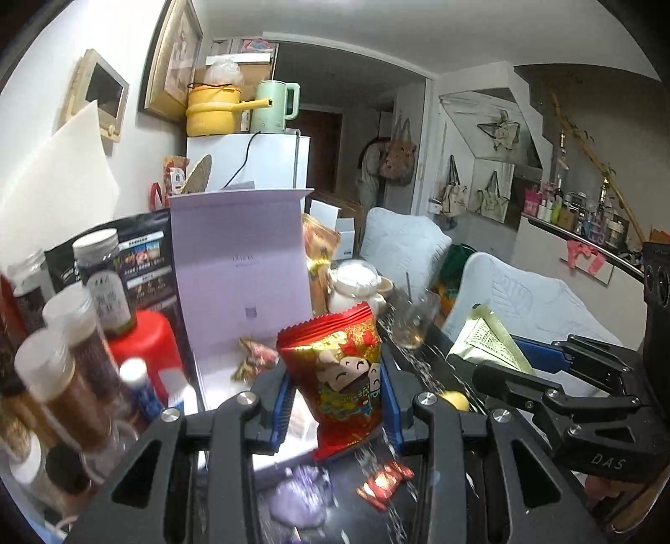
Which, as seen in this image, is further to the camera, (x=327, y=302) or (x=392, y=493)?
(x=327, y=302)

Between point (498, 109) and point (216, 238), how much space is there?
107.78 inches

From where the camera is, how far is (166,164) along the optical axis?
1.973 ft

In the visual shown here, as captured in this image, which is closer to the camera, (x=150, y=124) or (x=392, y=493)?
(x=392, y=493)

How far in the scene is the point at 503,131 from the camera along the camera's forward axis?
5.933ft

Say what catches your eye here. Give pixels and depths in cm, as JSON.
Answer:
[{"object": "open lilac box", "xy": [243, 283], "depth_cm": 39.2}, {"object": "red cartoon-printed snack packet", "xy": [339, 376], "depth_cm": 8.9}]

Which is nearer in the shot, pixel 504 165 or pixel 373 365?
pixel 373 365

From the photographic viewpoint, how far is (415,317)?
47.6 centimetres

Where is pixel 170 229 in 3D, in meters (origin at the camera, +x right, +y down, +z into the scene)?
(-0.247, -0.081, 0.327)

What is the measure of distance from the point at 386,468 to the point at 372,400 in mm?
257

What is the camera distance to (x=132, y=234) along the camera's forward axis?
0.277 meters

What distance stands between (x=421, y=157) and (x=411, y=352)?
72.30 inches

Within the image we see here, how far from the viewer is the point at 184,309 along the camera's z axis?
34.4cm

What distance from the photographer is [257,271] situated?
40.3 centimetres

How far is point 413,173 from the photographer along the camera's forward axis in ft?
6.599

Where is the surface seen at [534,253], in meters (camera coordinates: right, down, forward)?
(1.344, -0.200, 1.331)

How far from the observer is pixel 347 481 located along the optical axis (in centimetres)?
25.1

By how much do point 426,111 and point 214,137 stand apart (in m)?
1.664
